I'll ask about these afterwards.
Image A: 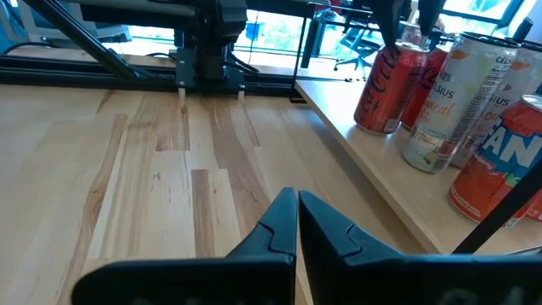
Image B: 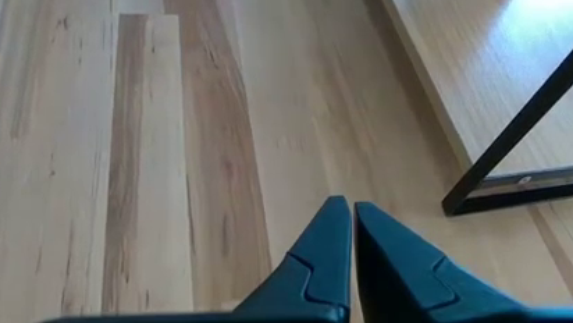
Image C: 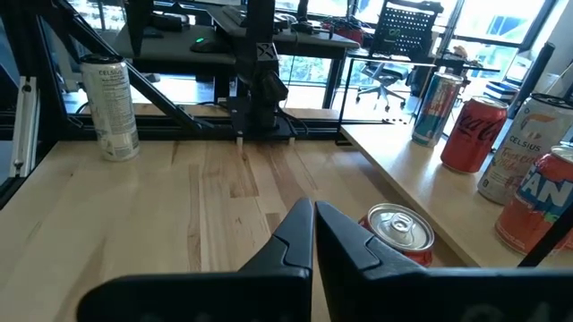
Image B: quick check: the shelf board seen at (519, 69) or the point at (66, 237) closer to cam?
the point at (66, 237)

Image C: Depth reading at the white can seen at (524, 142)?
about 38.1 cm

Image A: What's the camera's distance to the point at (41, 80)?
about 44.5 cm

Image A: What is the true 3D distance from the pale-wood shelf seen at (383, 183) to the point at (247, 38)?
about 350.7 cm

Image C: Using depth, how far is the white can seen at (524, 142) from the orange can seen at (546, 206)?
about 11.2 cm

